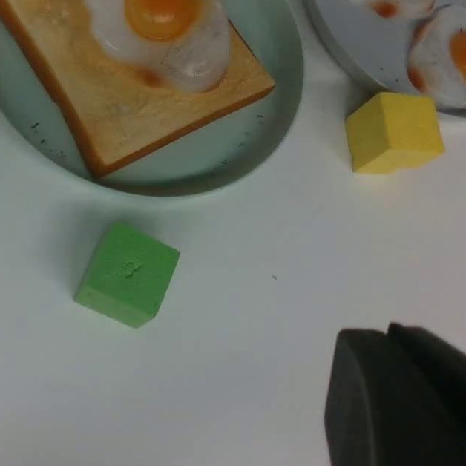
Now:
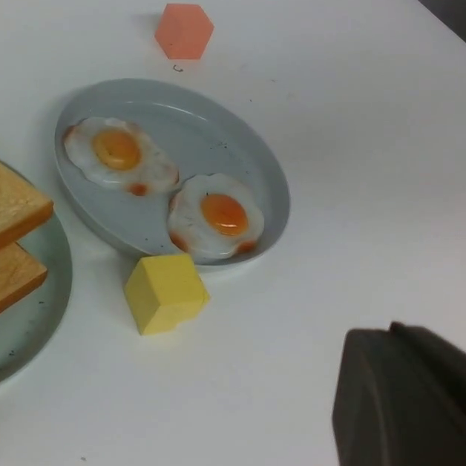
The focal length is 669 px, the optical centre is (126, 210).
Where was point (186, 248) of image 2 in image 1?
[423, 89]
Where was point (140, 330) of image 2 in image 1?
[354, 167]
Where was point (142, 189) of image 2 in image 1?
[389, 10]
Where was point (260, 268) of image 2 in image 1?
out of view
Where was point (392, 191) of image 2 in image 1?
out of view
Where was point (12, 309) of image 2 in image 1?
[231, 116]
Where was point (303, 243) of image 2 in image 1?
out of view
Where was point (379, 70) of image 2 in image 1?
out of view
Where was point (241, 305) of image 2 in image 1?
out of view
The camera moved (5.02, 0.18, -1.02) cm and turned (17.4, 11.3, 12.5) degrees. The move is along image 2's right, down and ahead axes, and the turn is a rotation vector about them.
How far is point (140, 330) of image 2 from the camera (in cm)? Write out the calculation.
In image 1: (354, 167)
Lens distortion: small
Corrected for the turn = (354, 167) rotated by (-17.4, -11.3, -12.5) degrees = (225, 336)
Shift in x = 225 − 140 = 85 px
Pixels from centre = 225 − 126 = 99 px
Depth = (focal length × move right − pixels from centre × move ahead) ÷ shift = (669 × 5.02 − 99 × (-1.02)) ÷ 85 = (3358.38 − (-100.98)) ÷ 85 = 3459.36 ÷ 85 = 40.7 cm
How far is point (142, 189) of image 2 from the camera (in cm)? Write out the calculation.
In image 1: (389, 10)
Lens distortion: small
Corrected for the turn = (389, 10) rotated by (-17.4, -11.3, -12.5) degrees = (214, 189)
Shift in x = 214 − 142 = 72 px
Pixels from centre = 214 − 126 = 88 px
Depth = (focal length × move right − pixels from centre × move ahead) ÷ shift = (669 × 5.02 − 88 × (-1.02)) ÷ 72 = (3358.38 − (-89.76)) ÷ 72 = 3448.14 ÷ 72 = 47.9 cm
